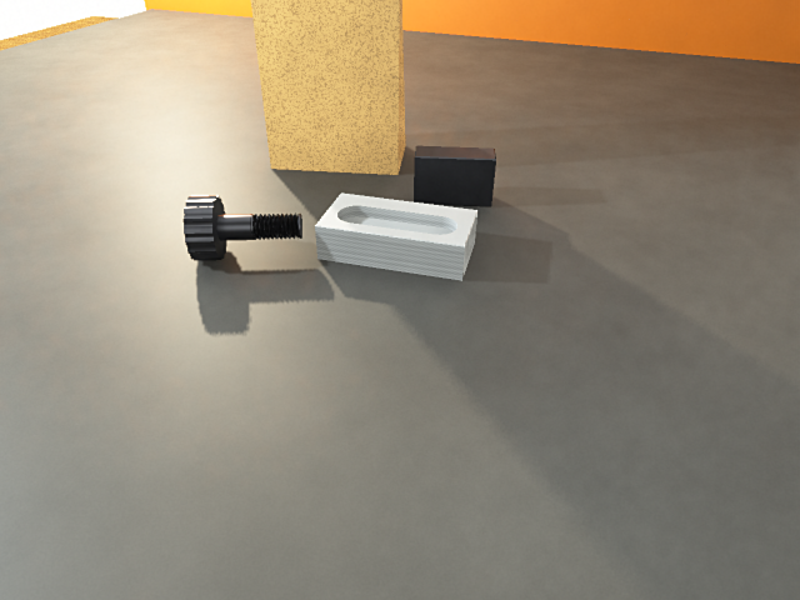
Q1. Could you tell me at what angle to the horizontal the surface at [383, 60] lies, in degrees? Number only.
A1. 90

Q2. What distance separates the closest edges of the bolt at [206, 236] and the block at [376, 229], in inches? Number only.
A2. 0.3

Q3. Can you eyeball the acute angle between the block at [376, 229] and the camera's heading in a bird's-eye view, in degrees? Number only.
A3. 75

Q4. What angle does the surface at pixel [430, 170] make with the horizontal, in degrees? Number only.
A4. 90

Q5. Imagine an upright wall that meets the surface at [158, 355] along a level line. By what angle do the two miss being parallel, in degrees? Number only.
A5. 90

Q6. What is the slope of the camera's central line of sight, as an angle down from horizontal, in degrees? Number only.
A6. 35

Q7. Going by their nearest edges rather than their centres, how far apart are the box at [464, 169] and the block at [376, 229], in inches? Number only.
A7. 1.6

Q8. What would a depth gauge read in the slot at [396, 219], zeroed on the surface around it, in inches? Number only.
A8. 0.3

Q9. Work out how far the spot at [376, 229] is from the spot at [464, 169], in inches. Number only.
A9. 3.8

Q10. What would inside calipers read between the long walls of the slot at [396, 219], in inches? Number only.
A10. 0.9

